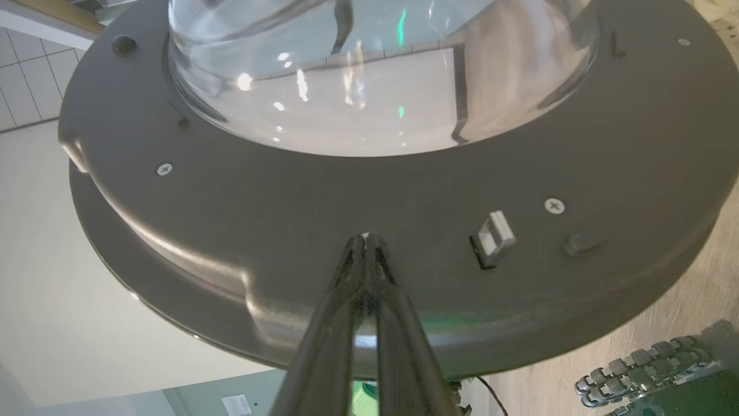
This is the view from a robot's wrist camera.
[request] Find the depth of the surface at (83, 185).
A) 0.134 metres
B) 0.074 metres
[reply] A) 0.134 metres
